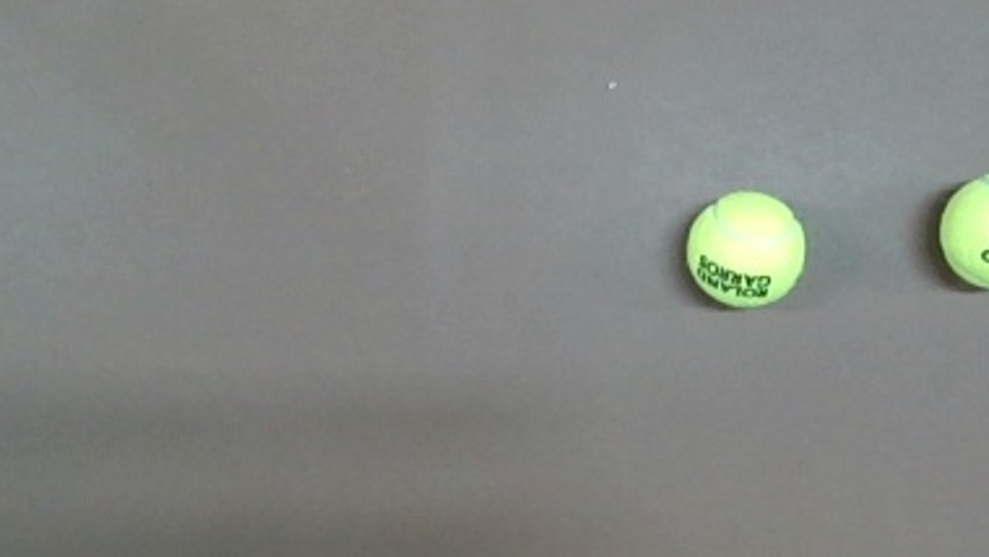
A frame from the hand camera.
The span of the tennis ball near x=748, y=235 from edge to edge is 6.7 centimetres.
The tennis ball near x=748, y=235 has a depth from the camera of 56.7 centimetres.
